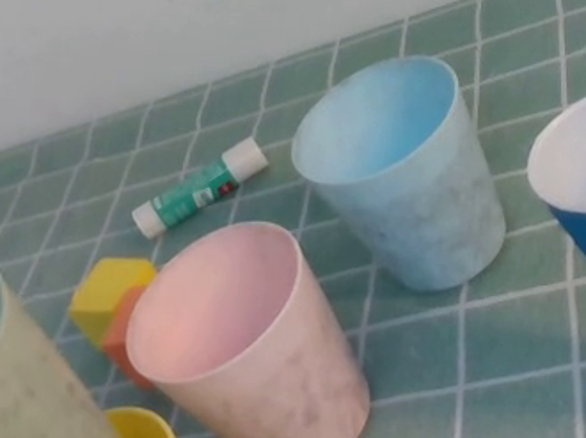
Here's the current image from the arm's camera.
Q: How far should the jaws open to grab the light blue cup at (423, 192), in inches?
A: 2.7 inches
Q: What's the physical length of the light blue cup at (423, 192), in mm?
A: 106 millimetres
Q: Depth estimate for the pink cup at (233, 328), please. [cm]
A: 47.3 centimetres
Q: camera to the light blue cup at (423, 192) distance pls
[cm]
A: 44.5 centimetres
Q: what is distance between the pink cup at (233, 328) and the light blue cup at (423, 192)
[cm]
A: 10.6 centimetres
